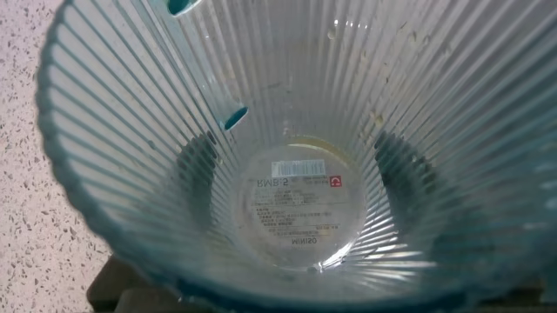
Range to pixel [24, 67]? Reply in plain English.
Along the camera's viewing axis, pixel [24, 67] is 20.7 cm out.
Quick one: depth of pixel [31, 70]? Reply in plain English.
The camera is separated from pixel [31, 70] by 20.7 cm.
Pixel [19, 262] is how far from pixel [24, 67]? Reply in plain English.
Straight-line distance, pixel [24, 67] to pixel [19, 262]: 14.2 cm.
Based on this photo, what's the distance between pixel [25, 51] and pixel [31, 70]? Reply in plain English.
The actual distance between pixel [25, 51] and pixel [31, 70] is close to 1.6 cm.
Measure how far pixel [18, 236] and pixel [33, 56] are from each other. Reply in plain English.
The estimated distance from pixel [33, 56] to pixel [18, 236] is 13.2 cm.
